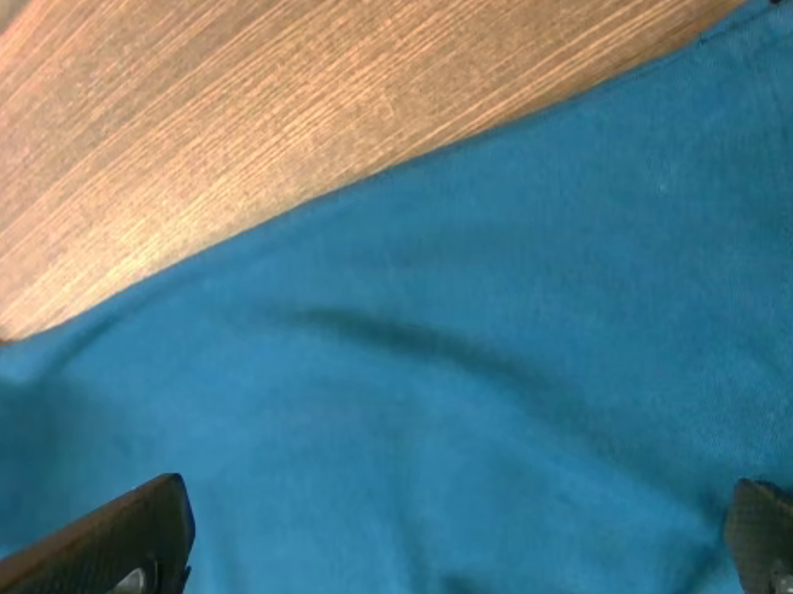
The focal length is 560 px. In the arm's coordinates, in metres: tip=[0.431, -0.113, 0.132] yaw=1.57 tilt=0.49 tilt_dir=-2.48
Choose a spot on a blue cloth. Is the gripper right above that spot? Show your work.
Blue cloth: pixel (463, 380)
Going straight down, the gripper lands at: (581, 369)
Offset right in the image ≈ -0.050 m
Offset up in the image ≈ -0.008 m
Image right, in the arm's axes = (cos(yaw), sin(yaw)) = (cos(1.57), sin(1.57)) = (0.001, 1.000)
Image up, in the arm's axes = (-sin(yaw), cos(yaw)) = (-1.000, 0.001)
Move = offset right * image right + offset up * image up = -0.050 * (0.001, 1.000) + (-0.008) * (-1.000, 0.001) = (0.008, -0.050) m
Goal = tip + move = (0.431, -0.113) + (0.008, -0.050) = (0.439, -0.163) m
Distance to move = sqrt(0.008^2 + (-0.050)^2) = 0.051 m
Lined up (within 0.02 m)? 0.051 >= 0.02, so no
